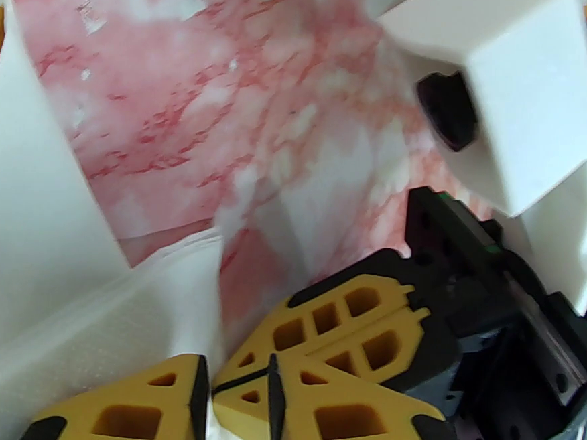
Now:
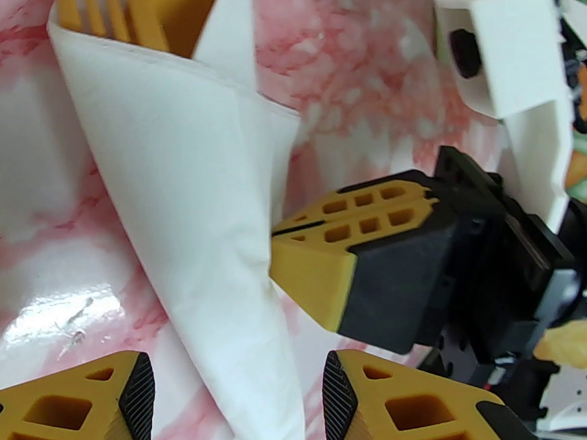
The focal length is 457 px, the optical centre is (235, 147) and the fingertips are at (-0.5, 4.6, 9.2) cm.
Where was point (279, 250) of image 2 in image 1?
[226, 418]
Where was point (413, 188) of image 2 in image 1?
[390, 290]
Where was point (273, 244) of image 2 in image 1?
[216, 409]
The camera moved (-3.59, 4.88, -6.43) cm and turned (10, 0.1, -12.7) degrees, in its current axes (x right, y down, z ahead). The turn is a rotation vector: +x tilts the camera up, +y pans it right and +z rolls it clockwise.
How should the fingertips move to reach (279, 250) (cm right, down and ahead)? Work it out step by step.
Match in image 1: (226, 418)
Lens distortion: too large to triangulate
Depth by eye ≈ 16.2 cm
Right of the camera ≈ 1.6 cm
Down from the camera ≈ 3.8 cm
From the fingertips = (right, down, depth) − fingertips = (1.6, 3.8, 16.2) − (-0.5, 4.6, 9.2) = (2.1, -0.8, 7.0) cm
Between the fingers? no
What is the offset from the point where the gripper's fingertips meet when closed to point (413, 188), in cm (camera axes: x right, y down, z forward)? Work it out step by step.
Match in image 1: (390, 290)
Lens distortion: small
With the camera's turn undone = (390, 290) rotated by (-10, -0.1, 12.7) degrees = (354, 417)
Disparity in y = 417 − 188 = 229 px
Pixels from centre = 417 − 147 = 270 px
Depth = (focal length × move down − pixels from centre × move ahead) ÷ disparity = (457 × 4.88 − 270 × (-6.43)) ÷ 229 = (2230.16 − (-1736.1)) ÷ 229 = 3966.26 ÷ 229 = 17.3 cm
Right of the camera ≈ 7.2 cm
Down from the camera ≈ 1.7 cm
From the fingertips = (right, down, depth) − fingertips = (7.2, 1.7, 17.3) − (-0.5, 4.6, 9.2) = (7.7, -2.9, 8.1) cm
Between the fingers? no
